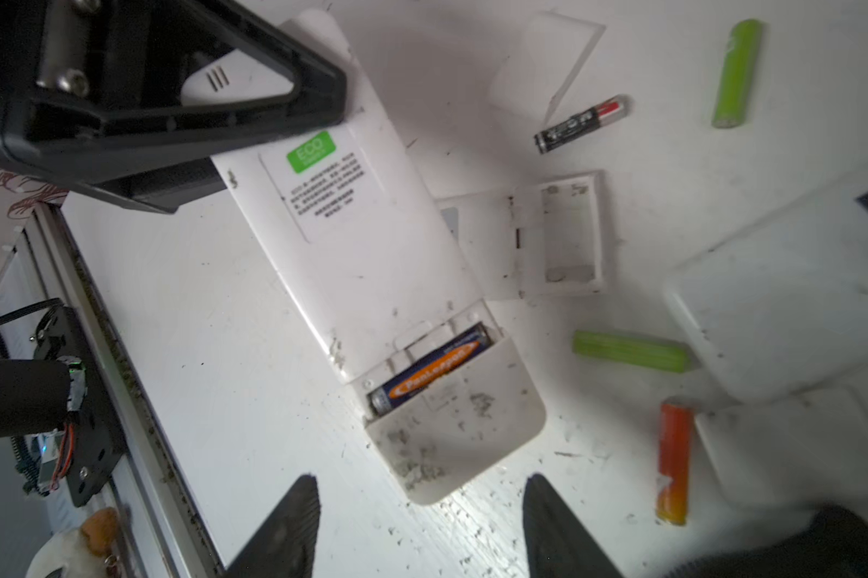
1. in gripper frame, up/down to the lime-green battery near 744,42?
up by 10.3 cm
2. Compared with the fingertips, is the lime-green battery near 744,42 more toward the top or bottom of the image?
top
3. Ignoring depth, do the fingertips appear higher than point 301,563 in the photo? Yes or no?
yes
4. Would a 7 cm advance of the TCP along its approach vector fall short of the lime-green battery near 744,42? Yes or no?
yes
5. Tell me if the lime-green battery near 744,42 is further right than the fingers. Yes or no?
yes
